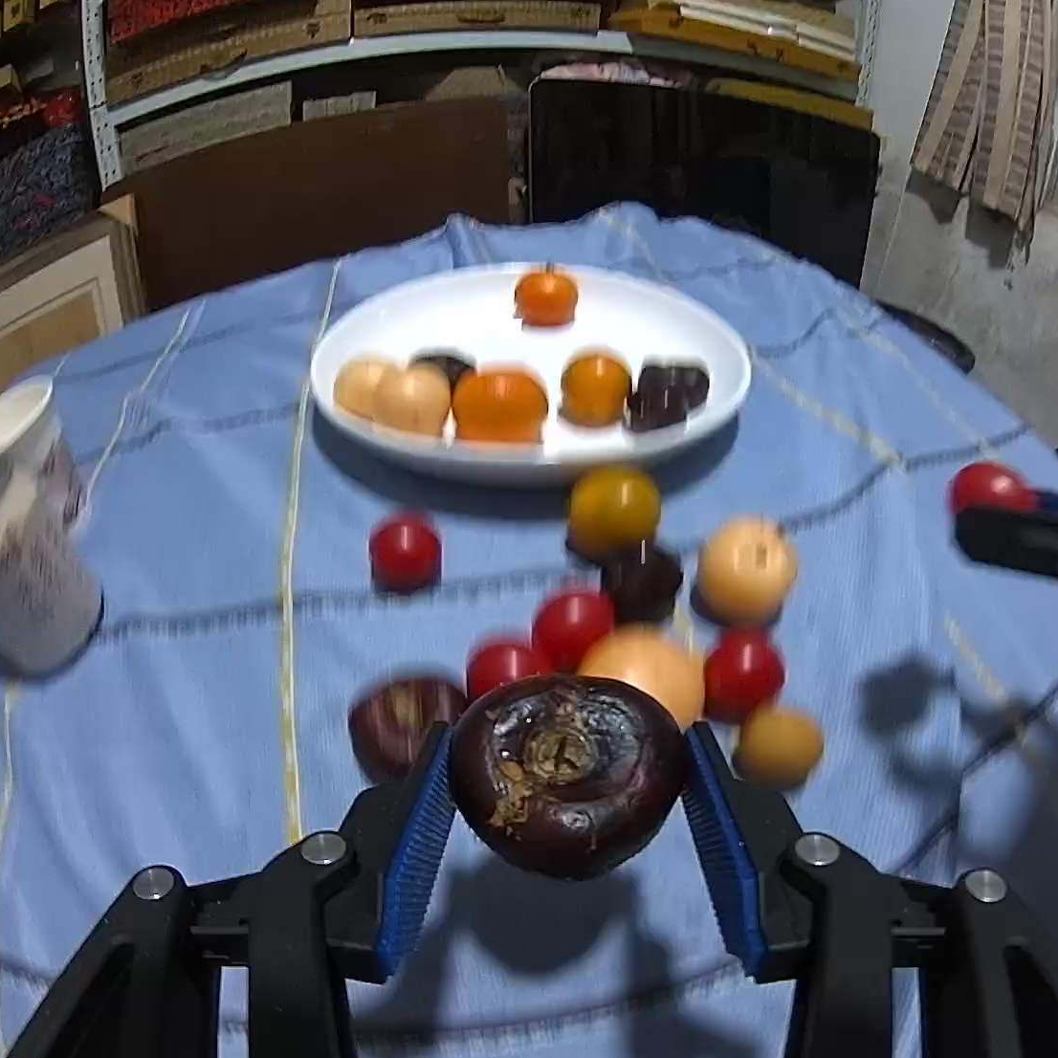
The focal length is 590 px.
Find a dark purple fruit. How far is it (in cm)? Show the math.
Position in the image: (566, 775)
Endpoints: (447, 764), (681, 791)
Size in pixels = sqrt((681 - 447)^2 + (791 - 764)^2) = 236 px
Actual size ≈ 4.5 cm
Distance from the camera = focal length * actual size / size in pixels = 590 * 4.5 / 236 = 11.2 cm
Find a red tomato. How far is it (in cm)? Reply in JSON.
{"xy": [985, 487], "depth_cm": 13.9}
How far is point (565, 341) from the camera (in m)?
0.376
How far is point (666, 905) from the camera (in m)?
0.162
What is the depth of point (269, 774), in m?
0.182
